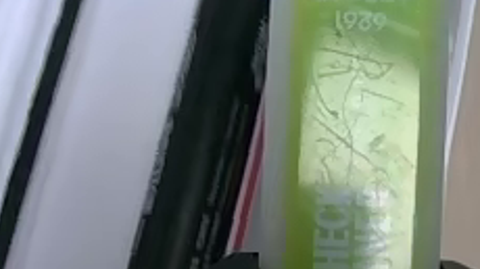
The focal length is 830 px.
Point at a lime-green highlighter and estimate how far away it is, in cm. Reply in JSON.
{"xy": [357, 53], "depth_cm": 11.2}
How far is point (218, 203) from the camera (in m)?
0.164
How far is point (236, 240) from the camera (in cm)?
16.6
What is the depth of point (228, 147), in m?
0.167
